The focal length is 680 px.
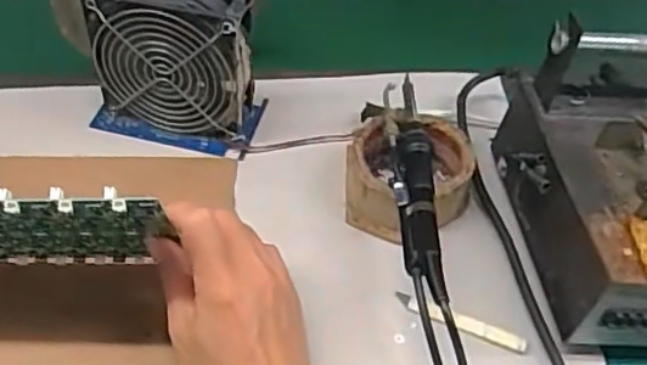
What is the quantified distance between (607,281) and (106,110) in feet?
1.263

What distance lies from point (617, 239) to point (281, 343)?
0.661ft

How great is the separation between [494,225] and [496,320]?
0.240 feet

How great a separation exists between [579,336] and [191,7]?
1.063 ft

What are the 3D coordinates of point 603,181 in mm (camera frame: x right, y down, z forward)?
(170, 0, 453)

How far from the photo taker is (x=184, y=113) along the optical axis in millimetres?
531

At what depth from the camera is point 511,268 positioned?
0.487m

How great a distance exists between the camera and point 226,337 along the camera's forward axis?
1.180 feet

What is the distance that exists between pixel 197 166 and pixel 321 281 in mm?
137

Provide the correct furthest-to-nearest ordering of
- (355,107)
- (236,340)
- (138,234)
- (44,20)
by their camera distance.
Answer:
(44,20) → (355,107) → (138,234) → (236,340)

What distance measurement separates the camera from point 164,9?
0.465 meters

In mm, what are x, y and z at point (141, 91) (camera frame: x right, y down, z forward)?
(-144, -71, 524)

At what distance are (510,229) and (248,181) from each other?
192 millimetres

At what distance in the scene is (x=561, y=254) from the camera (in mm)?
449

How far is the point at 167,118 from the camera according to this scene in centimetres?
53.9

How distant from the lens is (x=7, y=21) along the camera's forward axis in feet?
2.241

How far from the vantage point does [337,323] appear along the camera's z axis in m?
0.463

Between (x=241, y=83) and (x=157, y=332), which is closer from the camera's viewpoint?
(x=157, y=332)

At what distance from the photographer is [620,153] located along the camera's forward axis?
1.517 ft

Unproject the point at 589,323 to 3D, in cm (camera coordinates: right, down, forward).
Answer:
(15.1, 8.2, 41.9)

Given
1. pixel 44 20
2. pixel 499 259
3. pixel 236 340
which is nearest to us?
pixel 236 340

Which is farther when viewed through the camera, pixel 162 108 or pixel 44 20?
pixel 44 20

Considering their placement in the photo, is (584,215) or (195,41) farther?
(195,41)
